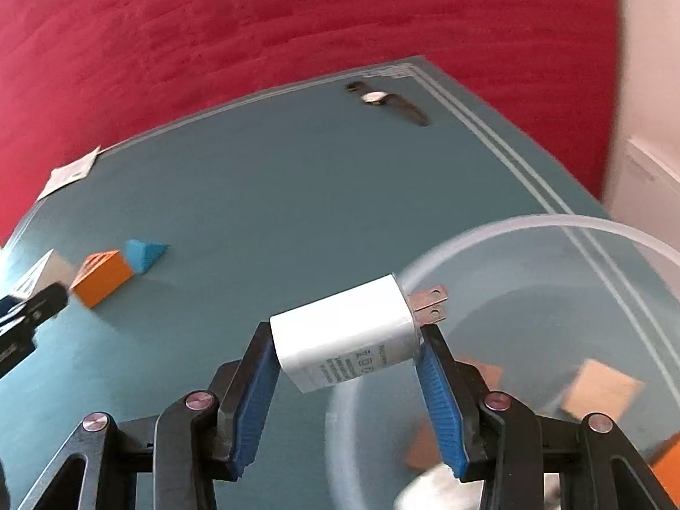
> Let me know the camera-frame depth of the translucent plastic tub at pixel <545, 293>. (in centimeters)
19.7 centimeters
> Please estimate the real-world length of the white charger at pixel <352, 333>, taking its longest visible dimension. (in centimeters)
5.7 centimeters
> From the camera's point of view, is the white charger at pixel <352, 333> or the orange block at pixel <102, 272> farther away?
The orange block
